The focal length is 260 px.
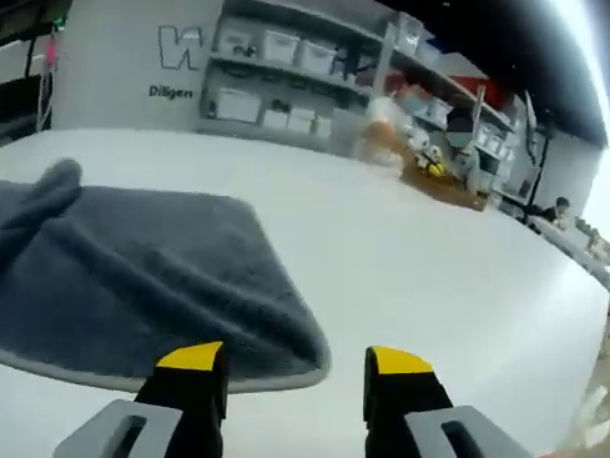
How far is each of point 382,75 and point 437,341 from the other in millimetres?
2479

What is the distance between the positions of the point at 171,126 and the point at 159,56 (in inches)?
30.57

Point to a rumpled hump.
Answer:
[36, 197]

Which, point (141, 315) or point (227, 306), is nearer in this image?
point (141, 315)

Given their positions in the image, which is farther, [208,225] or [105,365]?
[208,225]

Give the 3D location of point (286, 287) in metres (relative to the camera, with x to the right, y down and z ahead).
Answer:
(-0.017, 0.055, 0.245)

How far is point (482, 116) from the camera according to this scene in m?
3.037

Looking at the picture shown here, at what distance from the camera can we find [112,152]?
51.9 centimetres

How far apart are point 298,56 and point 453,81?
1830 millimetres

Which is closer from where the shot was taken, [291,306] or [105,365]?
[105,365]

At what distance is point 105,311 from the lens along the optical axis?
15.2 centimetres

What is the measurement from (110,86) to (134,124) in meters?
0.509

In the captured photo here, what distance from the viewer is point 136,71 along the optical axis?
186.7cm

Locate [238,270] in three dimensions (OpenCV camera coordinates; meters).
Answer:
(-0.064, 0.040, 0.250)

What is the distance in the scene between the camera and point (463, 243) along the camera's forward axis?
51.5 cm

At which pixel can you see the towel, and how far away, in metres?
(111, 278), 0.180 metres

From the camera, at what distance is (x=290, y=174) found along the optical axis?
0.658 m

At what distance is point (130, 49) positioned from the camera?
1710 mm

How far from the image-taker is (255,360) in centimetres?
16.2
